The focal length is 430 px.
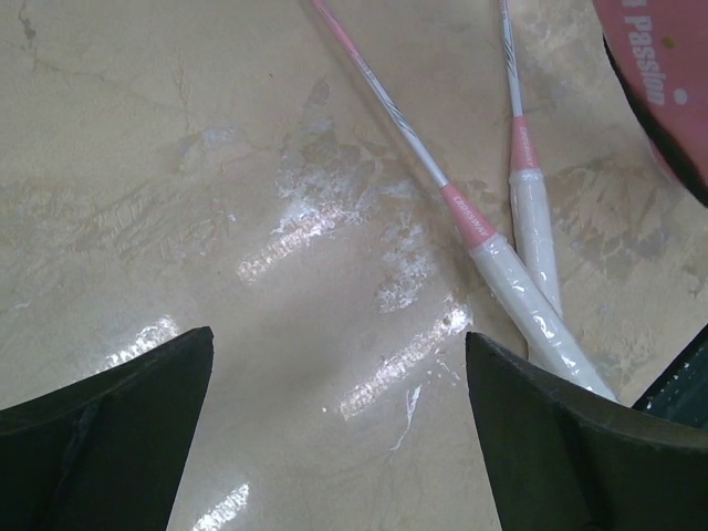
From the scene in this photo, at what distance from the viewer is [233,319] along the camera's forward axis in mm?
279

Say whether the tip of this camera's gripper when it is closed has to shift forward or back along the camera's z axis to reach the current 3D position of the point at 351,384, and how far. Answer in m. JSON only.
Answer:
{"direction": "forward", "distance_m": 0.141}

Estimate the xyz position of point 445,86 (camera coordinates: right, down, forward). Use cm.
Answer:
(6.4, -13.9, 32.7)

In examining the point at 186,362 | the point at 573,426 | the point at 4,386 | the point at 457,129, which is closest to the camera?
the point at 573,426

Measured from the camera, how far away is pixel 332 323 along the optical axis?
291 mm

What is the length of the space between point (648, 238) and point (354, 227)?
244 millimetres

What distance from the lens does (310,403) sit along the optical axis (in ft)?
0.926

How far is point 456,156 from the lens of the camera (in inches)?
12.70

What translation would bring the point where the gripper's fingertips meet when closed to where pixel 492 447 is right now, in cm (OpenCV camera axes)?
(4.4, 2.5, -3.1)

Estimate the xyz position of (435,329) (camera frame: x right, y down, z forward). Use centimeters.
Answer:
(5.2, 4.2, 30.4)

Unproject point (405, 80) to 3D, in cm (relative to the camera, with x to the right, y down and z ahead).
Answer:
(3.3, -14.1, 32.1)

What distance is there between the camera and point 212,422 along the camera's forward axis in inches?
10.61

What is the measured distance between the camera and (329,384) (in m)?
0.286

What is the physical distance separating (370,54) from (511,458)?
29.8cm

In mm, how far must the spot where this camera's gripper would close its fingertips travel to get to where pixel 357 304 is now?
148

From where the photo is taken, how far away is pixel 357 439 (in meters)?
0.285

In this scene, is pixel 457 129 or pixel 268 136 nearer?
pixel 268 136

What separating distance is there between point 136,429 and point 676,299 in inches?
15.61

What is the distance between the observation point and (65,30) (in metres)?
0.279

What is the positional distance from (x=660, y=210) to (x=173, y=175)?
379 millimetres

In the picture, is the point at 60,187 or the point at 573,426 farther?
the point at 60,187

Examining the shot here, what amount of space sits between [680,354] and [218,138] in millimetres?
389

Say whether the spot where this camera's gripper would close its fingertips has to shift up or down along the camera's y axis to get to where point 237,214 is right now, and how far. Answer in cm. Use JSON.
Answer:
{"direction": "up", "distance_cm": 6.1}

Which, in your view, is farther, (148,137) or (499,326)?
(499,326)

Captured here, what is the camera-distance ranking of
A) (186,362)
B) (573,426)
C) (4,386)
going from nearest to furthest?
(573,426) < (186,362) < (4,386)

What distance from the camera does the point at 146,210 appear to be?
0.276 m

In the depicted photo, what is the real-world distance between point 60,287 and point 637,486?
30.2 centimetres
